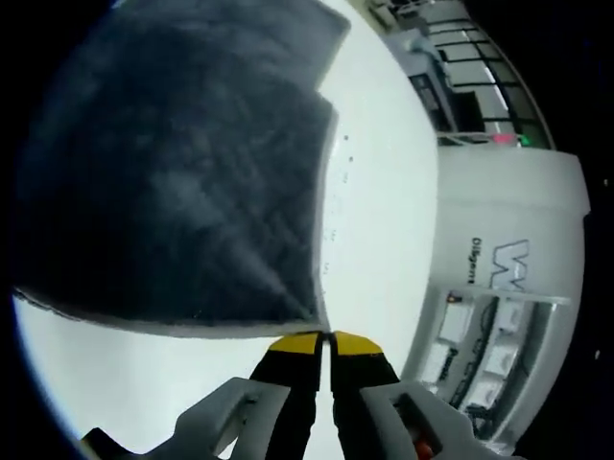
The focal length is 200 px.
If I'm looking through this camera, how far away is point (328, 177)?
Estimated at 249mm.

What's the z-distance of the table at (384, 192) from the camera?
The depth is 361mm.

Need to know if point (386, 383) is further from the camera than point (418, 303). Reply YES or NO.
NO

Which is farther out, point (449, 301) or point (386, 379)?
Point (449, 301), by depth.

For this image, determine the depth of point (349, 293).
Looks like 304mm.

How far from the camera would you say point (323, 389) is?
The camera is 281mm from point (323, 389).

